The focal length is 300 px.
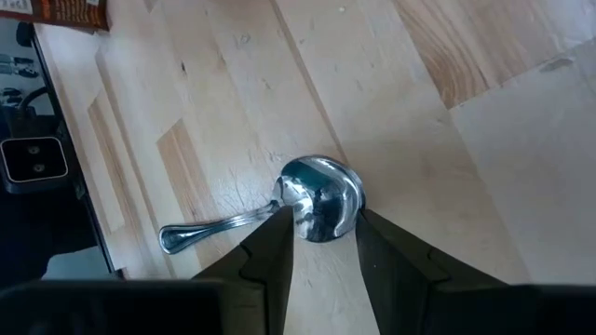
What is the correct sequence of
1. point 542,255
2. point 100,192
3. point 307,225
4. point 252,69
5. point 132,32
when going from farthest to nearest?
point 100,192
point 132,32
point 252,69
point 307,225
point 542,255

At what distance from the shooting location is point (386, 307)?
0.077 meters

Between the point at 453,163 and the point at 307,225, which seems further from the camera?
the point at 307,225

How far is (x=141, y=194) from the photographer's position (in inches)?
9.48

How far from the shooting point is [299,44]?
0.453 feet

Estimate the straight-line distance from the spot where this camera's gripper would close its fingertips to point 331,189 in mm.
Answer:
19

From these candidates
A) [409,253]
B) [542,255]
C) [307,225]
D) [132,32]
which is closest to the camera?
[409,253]

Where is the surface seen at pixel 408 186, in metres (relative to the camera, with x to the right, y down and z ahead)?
(0.043, 0.007, 0.119)

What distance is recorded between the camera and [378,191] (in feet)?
0.413

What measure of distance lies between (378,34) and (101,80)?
0.786 feet

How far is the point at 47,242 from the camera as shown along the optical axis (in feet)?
0.962

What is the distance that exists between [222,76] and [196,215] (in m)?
0.092

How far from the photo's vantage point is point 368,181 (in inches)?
5.04

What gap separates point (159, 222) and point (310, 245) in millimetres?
137

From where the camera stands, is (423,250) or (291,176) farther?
(291,176)

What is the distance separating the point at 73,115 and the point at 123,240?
13.7 centimetres

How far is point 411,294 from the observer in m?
0.064

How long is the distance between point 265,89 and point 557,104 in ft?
0.377

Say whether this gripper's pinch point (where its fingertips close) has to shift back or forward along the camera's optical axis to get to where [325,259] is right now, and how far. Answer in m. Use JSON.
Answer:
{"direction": "forward", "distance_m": 0.037}

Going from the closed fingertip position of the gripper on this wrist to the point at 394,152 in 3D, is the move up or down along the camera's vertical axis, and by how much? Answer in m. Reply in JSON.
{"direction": "up", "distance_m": 0.025}

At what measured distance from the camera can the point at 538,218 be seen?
9.6 cm

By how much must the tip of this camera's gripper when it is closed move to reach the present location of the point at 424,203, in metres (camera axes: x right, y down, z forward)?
(0.038, -0.005, 0.007)

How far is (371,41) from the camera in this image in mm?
119

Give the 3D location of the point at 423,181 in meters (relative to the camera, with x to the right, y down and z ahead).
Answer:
(0.048, 0.005, 0.115)

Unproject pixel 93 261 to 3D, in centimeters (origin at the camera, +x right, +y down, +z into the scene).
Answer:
(-20.6, 9.4, 30.3)

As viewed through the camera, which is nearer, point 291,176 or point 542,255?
point 542,255

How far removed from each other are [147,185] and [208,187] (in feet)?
0.241
